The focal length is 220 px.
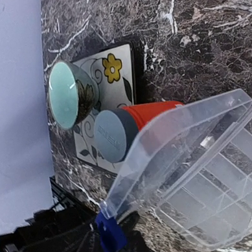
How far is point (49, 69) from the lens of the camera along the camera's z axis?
584 mm

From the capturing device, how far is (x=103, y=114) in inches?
8.25

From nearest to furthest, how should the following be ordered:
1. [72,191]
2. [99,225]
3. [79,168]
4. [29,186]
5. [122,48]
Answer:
[99,225], [122,48], [79,168], [72,191], [29,186]

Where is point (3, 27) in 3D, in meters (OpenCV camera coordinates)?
(-0.374, -0.307, 0.568)

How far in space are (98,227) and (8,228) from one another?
27.86 inches

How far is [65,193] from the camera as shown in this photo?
0.613 m

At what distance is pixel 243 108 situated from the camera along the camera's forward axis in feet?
0.660

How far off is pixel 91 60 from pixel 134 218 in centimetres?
30.7

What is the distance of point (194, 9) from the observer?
0.226m

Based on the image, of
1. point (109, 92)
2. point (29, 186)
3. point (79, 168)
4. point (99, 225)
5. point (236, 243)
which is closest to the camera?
point (99, 225)

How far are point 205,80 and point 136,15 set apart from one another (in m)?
0.147

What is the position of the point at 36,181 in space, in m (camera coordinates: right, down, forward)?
(-0.294, 0.185, 0.677)

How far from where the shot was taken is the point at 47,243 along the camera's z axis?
0.126 m

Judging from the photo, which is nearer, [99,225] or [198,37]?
[99,225]

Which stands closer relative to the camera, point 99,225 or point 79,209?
point 99,225

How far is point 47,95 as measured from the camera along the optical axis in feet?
2.062

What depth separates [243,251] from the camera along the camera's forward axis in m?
0.216

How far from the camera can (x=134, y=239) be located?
8.3 centimetres

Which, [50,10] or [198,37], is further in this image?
[50,10]

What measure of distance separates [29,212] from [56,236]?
0.644 meters

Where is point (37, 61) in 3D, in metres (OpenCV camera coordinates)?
(-0.280, -0.207, 0.647)

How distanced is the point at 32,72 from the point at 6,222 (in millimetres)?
498

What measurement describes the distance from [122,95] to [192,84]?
0.396 ft
